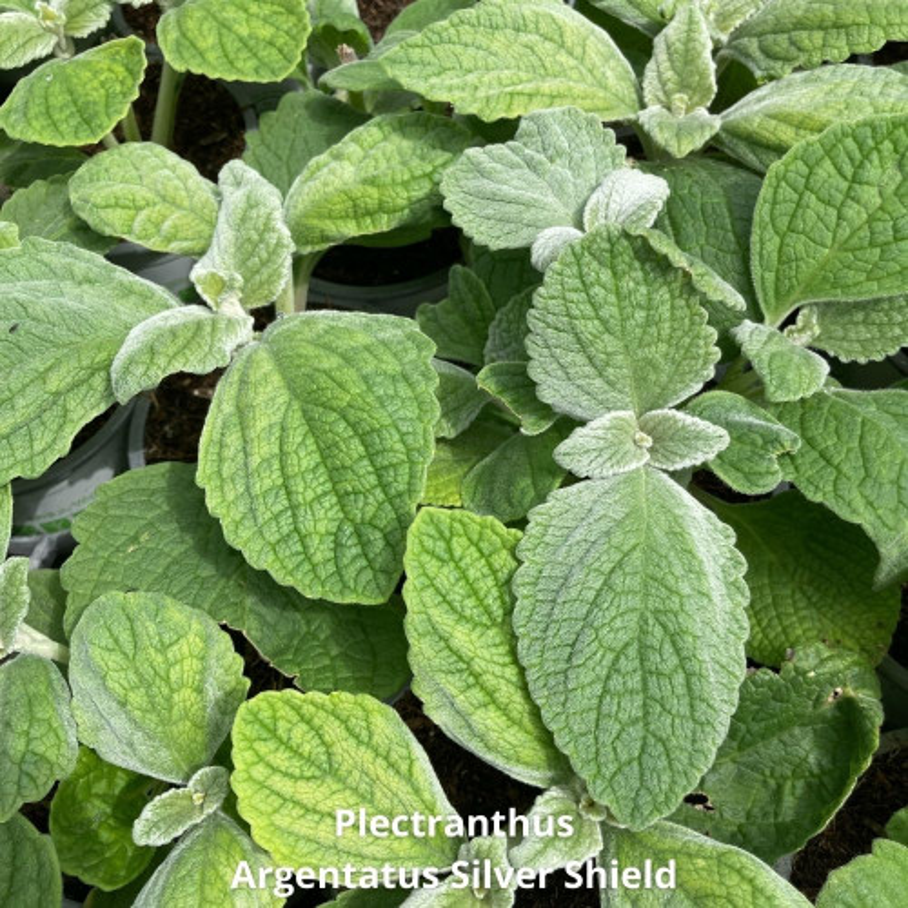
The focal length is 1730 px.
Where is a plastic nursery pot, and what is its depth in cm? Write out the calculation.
Location: (75, 485)
Edges: (13, 554), (148, 402)
Span in the image = √((148 − 13)² + (554 − 402)²) = 203 px
Actual span ≈ 6.4 cm
Depth = focal length × actual span / span in the image = 1730 × 6.4 / 203 = 54.5 cm
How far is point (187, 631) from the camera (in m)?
0.416
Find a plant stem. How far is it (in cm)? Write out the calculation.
Location: (166, 106)
Edges: (160, 144), (171, 66)
Span in the image = √((171 − 160)² + (144 − 66)²) = 79 px
Actual span ≈ 2.5 cm
Depth = focal length × actual span / span in the image = 1730 × 2.5 / 79 = 54.7 cm
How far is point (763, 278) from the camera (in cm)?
43.6
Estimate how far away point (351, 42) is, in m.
0.526
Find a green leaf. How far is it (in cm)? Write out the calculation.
Location: (631, 636)
Edges: (616, 476), (649, 821)
Span in the image = √((649 − 616)² + (821 − 476)²) = 347 px
Actual span ≈ 7.9 cm
Depth = focal length × actual span / span in the image = 1730 × 7.9 / 347 = 39.4 cm
